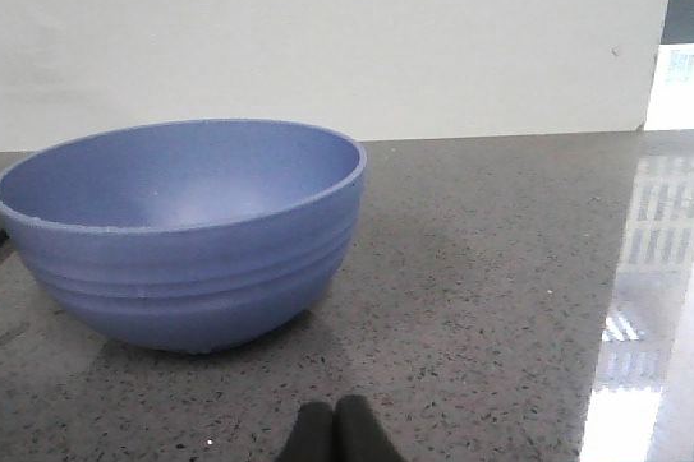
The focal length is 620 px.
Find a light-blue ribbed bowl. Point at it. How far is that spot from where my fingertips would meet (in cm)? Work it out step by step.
Where the fingertips would meet: pixel (340, 446), depth: about 11.7 cm
Light-blue ribbed bowl: pixel (185, 227), depth: about 19.7 cm
Ahead = object depth - fingertip depth = 19.7 - 11.7 = 8.0 cm
Right of the fingertips: about -4.8 cm
Down from the fingertips: about -4.7 cm
Straight-line distance = sqrt(ahead^2 + right^2 + down^2) = sqrt(8.0^2 + (-4.8)^2 + (-4.7)^2) = 10.4 cm
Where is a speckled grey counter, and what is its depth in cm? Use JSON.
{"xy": [499, 315], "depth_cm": 28.5}
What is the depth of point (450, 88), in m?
0.54
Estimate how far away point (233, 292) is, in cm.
21.5
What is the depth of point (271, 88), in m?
0.53
